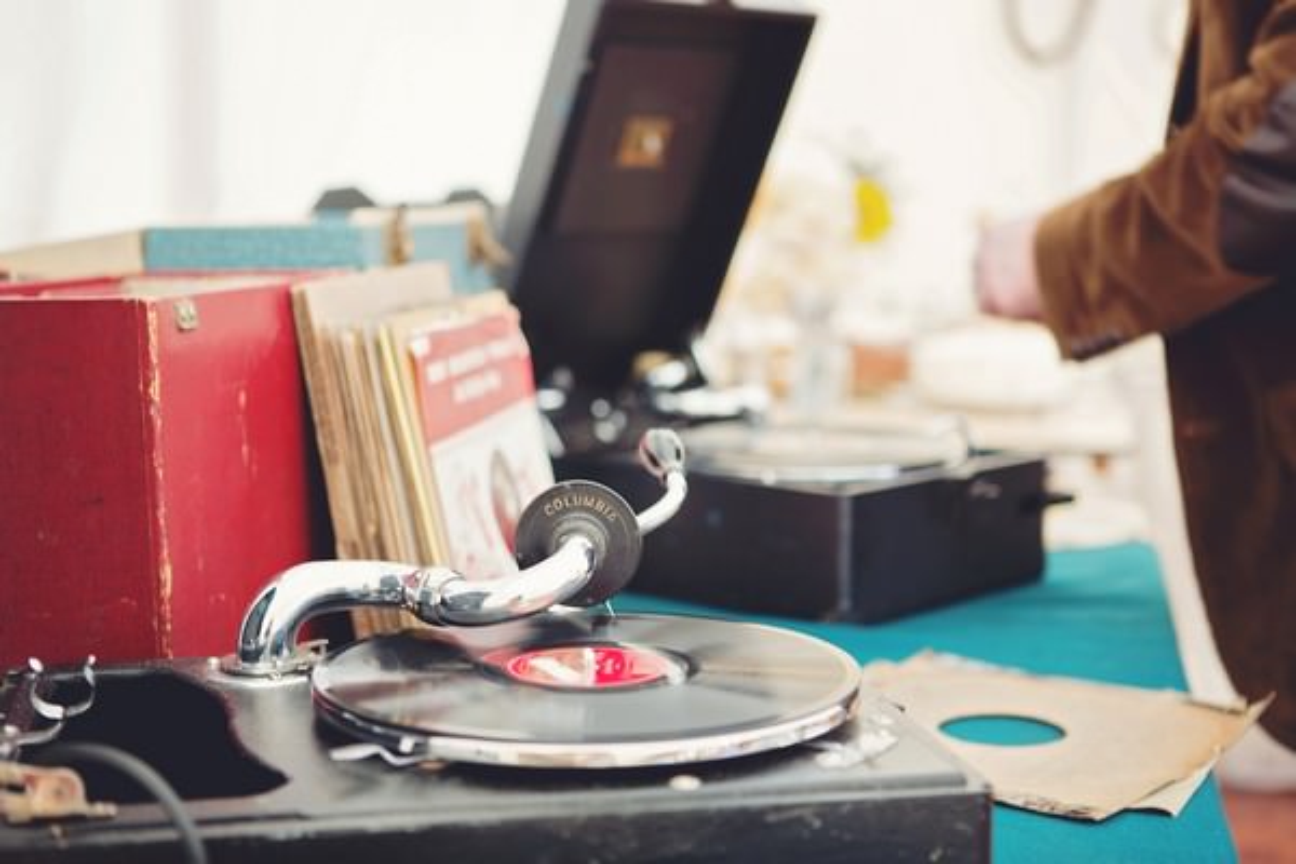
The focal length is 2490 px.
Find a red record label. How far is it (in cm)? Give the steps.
Pixel: (586, 666)
Opposite edges: (482, 657), (683, 668)
Apparent size = sqrt((683 - 482)**2 + (668 - 657)**2) = 201 px
Real size ~ 8.8 cm
Distance = focal length * real size / apparent size = 2490 * 8.8 / 201 = 109.0 cm
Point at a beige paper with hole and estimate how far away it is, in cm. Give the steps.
Pixel: (1089, 748)
Opposite edges: (865, 675), (1210, 765)
Apparent size = sqrt((1210 - 865)**2 + (765 - 675)**2) = 357 px
Real size ~ 20.1 cm
Distance = focal length * real size / apparent size = 2490 * 20.1 / 357 = 140.2 cm
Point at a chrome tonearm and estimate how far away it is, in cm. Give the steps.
Pixel: (551, 569)
Opposite edges: (223, 664), (681, 504)
Apparent size = sqrt((681 - 223)**2 + (664 - 504)**2) = 485 px
Real size ~ 21.5 cm
Distance = focal length * real size / apparent size = 2490 * 21.5 / 485 = 110.4 cm
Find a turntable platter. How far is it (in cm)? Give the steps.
Pixel: (586, 692)
Opposite edges: (314, 692), (854, 687)
Apparent size = sqrt((854 - 314)**2 + (692 - 687)**2) = 540 px
Real size ~ 22.4 cm
Distance = focal length * real size / apparent size = 2490 * 22.4 / 540 = 103.3 cm
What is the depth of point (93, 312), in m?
1.16
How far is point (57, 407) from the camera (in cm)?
115.7
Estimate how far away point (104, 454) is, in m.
1.16
